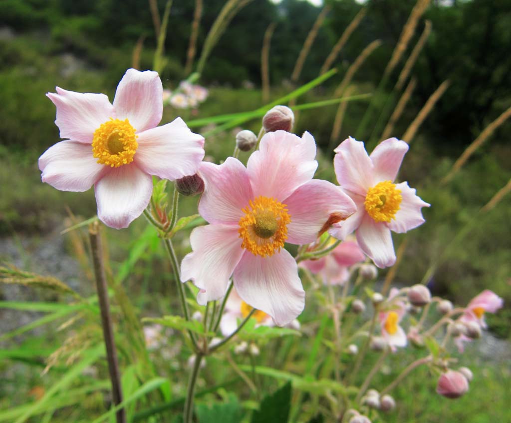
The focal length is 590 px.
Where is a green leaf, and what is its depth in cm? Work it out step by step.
Position in the image: (179, 323)
Edges: (144, 317), (213, 332)
Size in the image = √((213 − 144)² + (332 − 317)²) = 71 px
Actual size ≈ 2.6 cm
Distance = focal length × actual size ÷ size in the image = 590 × 2.6 ÷ 71 = 21.6 cm
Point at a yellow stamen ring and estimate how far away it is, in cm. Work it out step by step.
Position in the image: (263, 226)
Edges: (258, 254), (270, 198)
Size in the image = √((270 − 258)² + (254 − 198)²) = 57 px
Actual size ≈ 2.0 cm
Distance = focal length × actual size ÷ size in the image = 590 × 2.0 ÷ 57 = 20.7 cm
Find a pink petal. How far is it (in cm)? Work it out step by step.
Position in the image: (211, 259)
Edges: (201, 302), (221, 224)
Size in the image = √((221 − 201)² + (302 − 224)²) = 81 px
Actual size ≈ 2.7 cm
Distance = focal length × actual size ÷ size in the image = 590 × 2.7 ÷ 81 = 19.7 cm
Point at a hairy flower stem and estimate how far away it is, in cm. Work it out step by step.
Position in the image: (406, 373)
Edges: (380, 394), (430, 355)
Size in the image = √((430 − 380)² + (394 − 355)²) = 63 px
Actual size ≈ 3.3 cm
Distance = focal length × actual size ÷ size in the image = 590 × 3.3 ÷ 63 = 30.9 cm
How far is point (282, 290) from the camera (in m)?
0.204
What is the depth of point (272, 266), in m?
0.208
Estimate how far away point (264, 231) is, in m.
0.202
